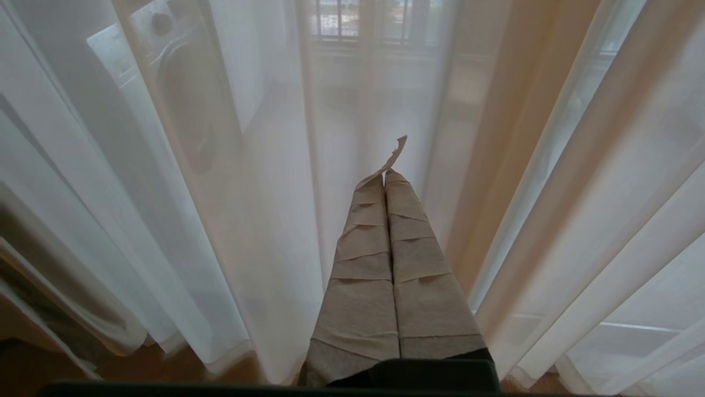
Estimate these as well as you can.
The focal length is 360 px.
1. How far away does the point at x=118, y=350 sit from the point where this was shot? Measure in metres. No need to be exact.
1.09 metres.
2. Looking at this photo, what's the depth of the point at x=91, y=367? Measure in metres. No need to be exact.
1.07 metres.
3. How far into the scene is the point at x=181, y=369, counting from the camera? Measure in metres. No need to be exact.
1.08 metres.
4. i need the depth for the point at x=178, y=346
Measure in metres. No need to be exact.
1.12 metres.
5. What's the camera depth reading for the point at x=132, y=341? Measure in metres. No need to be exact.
1.05 metres.
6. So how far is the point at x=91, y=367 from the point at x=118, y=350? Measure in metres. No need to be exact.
0.08 metres.
